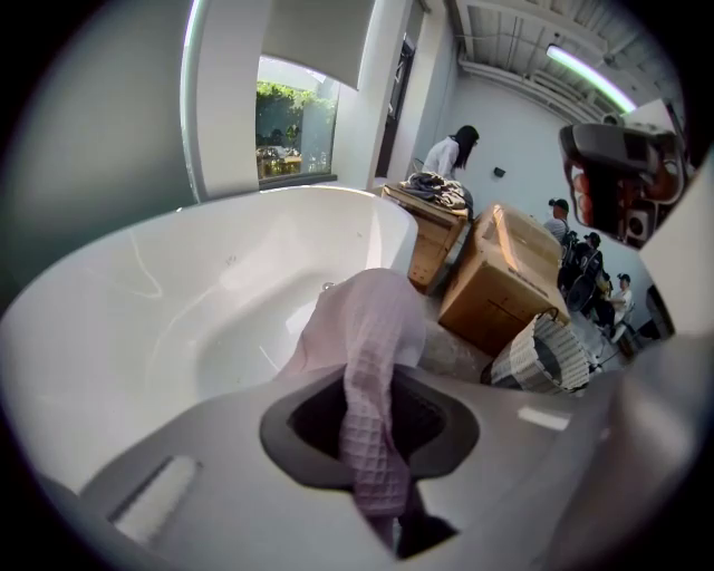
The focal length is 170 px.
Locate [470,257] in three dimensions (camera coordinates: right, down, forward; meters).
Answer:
(0.579, -0.142, 0.790)

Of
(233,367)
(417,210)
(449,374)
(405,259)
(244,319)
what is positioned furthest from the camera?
(417,210)

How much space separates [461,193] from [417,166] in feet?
3.245

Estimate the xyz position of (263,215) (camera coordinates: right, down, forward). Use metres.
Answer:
(-0.364, -0.258, 0.558)

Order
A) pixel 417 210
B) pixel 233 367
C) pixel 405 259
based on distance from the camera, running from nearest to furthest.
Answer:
pixel 405 259, pixel 233 367, pixel 417 210

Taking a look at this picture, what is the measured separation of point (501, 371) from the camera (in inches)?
19.44

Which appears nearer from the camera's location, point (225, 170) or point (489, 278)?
point (225, 170)

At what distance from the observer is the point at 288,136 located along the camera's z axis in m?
0.771

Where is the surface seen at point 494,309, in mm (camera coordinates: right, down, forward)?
(598, 114, 628)

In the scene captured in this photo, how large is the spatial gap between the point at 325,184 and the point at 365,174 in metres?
0.292

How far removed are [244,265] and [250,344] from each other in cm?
29.8

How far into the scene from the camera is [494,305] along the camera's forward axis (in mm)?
620

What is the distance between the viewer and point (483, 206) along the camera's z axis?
7.667 feet

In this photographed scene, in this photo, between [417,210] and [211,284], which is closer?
[211,284]

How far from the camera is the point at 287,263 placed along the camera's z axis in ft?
2.433

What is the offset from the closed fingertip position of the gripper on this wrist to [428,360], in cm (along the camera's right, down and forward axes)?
(31.3, 30.8, 60.6)

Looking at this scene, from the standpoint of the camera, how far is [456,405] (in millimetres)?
57

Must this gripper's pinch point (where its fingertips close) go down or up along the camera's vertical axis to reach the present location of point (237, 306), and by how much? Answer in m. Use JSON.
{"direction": "down", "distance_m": 0.036}

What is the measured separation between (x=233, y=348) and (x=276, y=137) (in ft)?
3.602

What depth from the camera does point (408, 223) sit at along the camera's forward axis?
0.516 meters

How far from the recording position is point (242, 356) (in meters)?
0.503

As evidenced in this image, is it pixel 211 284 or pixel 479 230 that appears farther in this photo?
pixel 479 230

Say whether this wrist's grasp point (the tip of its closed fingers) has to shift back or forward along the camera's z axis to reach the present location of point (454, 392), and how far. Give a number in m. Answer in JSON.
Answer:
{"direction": "back", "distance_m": 0.049}

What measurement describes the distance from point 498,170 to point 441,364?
306.0 centimetres

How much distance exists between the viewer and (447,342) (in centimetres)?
78.6

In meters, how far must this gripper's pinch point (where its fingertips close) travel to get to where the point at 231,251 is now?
0.633

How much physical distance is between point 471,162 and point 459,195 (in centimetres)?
222.0
